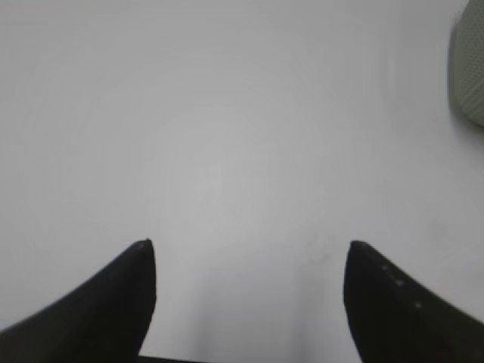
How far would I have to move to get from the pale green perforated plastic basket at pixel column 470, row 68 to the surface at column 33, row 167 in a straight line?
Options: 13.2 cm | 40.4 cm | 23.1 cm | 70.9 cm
40.4 cm
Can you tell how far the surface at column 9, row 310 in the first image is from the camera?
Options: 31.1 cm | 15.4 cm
31.1 cm
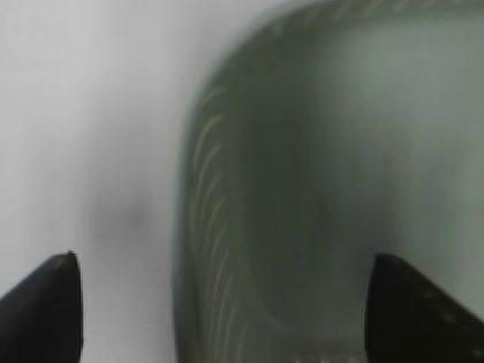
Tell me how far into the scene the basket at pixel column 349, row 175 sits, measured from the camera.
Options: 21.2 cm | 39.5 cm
21.2 cm
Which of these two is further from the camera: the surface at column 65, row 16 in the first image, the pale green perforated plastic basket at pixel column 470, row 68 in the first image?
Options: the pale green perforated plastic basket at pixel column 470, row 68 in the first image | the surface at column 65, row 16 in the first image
the surface at column 65, row 16 in the first image
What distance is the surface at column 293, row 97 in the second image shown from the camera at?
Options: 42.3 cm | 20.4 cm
20.4 cm
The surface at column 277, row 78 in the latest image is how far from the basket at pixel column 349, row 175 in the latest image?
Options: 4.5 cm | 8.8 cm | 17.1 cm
4.5 cm
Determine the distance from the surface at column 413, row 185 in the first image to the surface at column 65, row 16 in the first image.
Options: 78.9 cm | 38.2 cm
38.2 cm
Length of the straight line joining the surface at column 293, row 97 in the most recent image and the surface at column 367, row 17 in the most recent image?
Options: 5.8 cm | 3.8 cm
3.8 cm
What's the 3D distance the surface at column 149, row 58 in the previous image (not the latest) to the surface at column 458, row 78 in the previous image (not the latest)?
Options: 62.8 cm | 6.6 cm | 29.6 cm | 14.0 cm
29.6 cm
